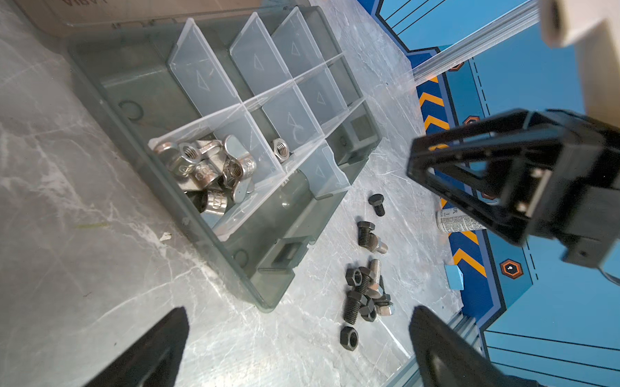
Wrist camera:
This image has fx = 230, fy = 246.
the surface at (x=391, y=38) → the surface at (x=487, y=227) length: 693 millimeters
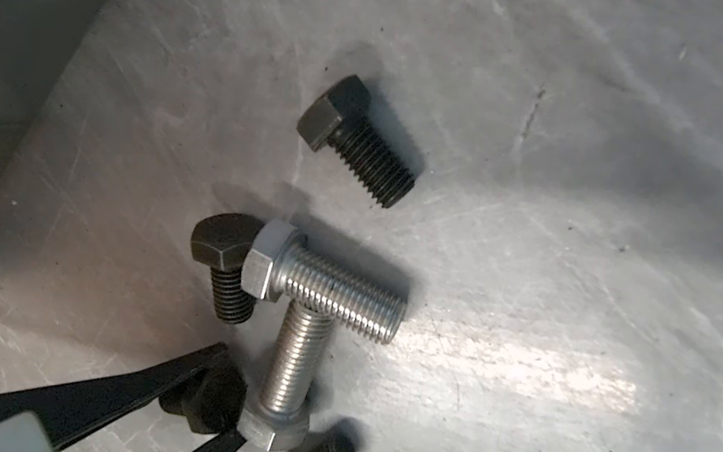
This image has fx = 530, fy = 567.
the surface at (x=449, y=122) → the surface at (x=591, y=20) length: 43 millimeters
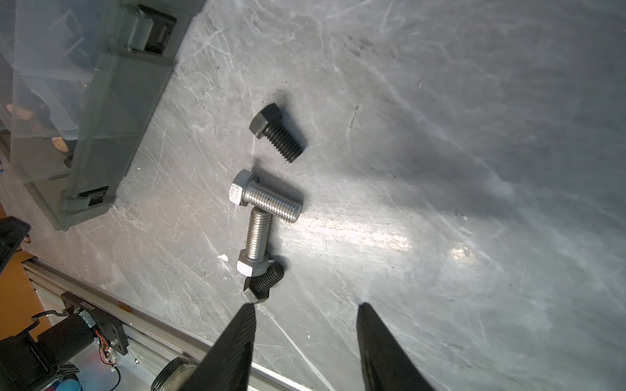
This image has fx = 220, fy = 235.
the surface at (x=162, y=337) → the surface at (x=247, y=89) length: 369 millimeters
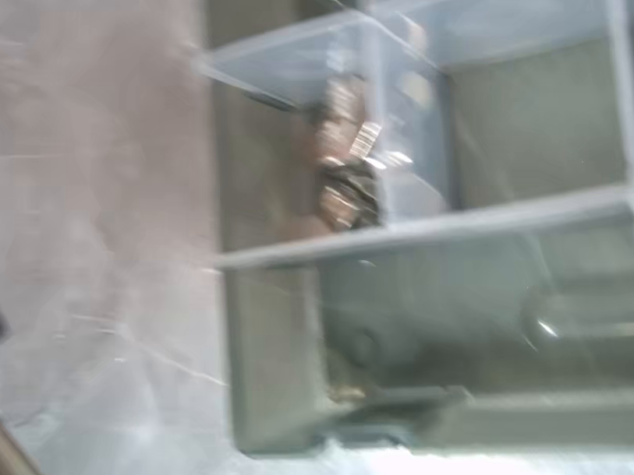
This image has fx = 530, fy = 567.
the surface at (x=377, y=372) → the surface at (x=337, y=112) length: 101 millimeters
